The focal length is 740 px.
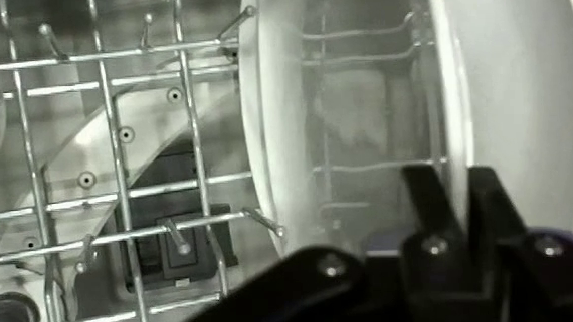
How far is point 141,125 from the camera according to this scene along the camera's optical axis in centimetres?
40.6

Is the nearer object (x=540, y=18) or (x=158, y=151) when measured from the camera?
(x=540, y=18)

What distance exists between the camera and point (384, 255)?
5.30 inches

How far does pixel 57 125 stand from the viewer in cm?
39.4

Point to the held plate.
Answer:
(367, 47)

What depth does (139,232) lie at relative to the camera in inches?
15.11

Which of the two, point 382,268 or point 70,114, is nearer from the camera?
point 382,268

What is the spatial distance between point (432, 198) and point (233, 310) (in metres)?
0.057

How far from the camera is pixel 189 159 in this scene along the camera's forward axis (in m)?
0.409

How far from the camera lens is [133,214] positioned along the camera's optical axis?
0.398 metres

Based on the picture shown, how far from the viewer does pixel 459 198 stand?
0.160m

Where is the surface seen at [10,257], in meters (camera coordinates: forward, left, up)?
(0.373, 0.136, -0.048)

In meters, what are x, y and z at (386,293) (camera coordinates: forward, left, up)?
(0.123, -0.017, -0.022)

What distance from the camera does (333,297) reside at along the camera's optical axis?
4.50 inches

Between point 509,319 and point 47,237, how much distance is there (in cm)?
29.5

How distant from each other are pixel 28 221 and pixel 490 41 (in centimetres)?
25.4

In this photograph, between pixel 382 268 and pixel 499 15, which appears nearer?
pixel 382 268

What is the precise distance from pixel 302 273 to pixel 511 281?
0.039 meters
